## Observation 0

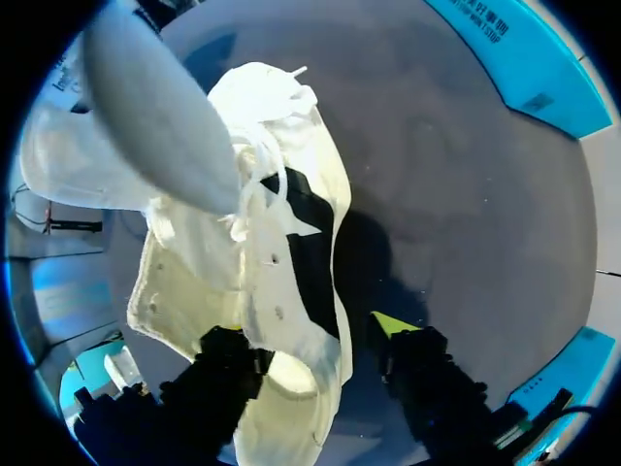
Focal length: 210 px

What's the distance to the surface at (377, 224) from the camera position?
157mm

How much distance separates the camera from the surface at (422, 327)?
155mm

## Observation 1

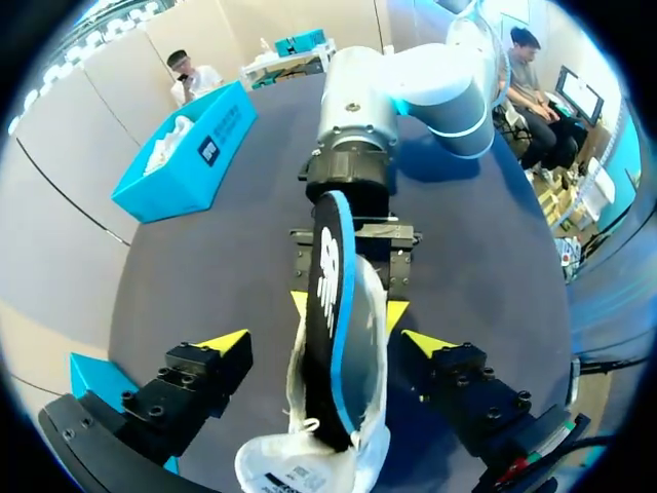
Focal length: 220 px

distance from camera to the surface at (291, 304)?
272mm

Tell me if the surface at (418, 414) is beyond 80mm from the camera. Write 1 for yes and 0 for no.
1

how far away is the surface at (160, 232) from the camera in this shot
409mm

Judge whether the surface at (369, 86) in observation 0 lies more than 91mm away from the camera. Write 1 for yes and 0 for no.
1

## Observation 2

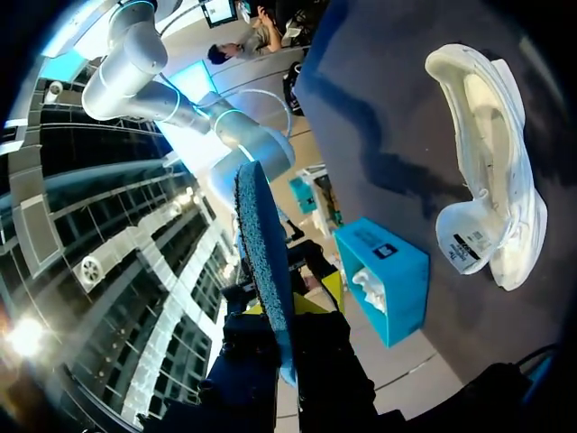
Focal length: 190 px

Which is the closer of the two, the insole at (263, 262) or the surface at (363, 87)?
the insole at (263, 262)

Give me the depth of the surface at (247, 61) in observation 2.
1295mm

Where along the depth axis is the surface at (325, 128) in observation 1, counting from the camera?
206mm

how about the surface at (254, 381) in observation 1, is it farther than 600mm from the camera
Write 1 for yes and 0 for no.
0

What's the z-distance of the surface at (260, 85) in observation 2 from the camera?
1677mm

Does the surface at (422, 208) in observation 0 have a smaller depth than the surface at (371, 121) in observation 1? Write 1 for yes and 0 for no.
1

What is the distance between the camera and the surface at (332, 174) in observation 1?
148mm

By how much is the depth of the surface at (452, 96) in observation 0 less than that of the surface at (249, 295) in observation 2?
82mm

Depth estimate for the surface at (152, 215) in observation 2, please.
4041mm

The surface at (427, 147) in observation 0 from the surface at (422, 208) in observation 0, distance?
57mm

